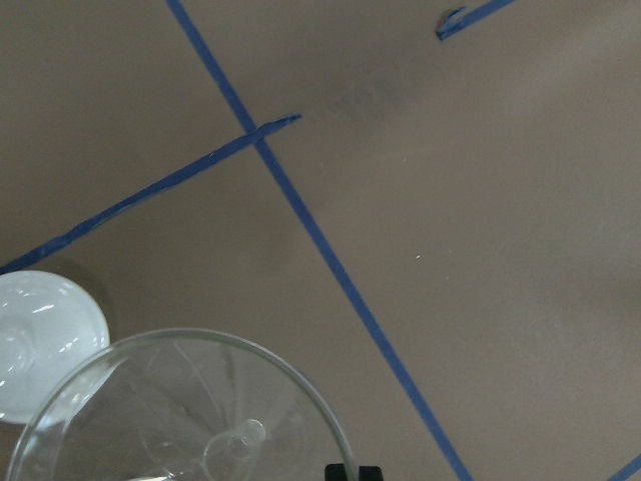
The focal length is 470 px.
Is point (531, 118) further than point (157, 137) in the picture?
Yes

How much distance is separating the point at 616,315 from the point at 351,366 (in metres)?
0.224

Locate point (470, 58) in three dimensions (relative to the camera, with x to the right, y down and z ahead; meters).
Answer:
(0.123, -0.152, 0.383)

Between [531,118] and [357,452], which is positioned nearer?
[357,452]

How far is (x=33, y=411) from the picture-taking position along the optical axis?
0.334 m

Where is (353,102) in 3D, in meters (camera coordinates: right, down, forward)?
(0.026, -0.112, 0.372)

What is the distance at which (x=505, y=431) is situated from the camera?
1.214 ft

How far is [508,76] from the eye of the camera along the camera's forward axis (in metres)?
0.386

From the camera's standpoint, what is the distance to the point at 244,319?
0.354 m

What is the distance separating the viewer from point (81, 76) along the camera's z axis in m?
0.354

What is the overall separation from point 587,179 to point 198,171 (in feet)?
1.040

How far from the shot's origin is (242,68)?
366mm

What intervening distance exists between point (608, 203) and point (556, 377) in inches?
5.91

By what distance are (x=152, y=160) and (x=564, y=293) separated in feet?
1.127

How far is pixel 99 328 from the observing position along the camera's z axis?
0.341 meters

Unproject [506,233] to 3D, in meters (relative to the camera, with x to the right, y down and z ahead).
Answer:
(0.150, -0.008, 0.378)

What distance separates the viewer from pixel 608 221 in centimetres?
38.7

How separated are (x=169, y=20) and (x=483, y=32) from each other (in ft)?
0.831

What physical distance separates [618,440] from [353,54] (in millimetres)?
380

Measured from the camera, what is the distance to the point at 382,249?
1.206ft
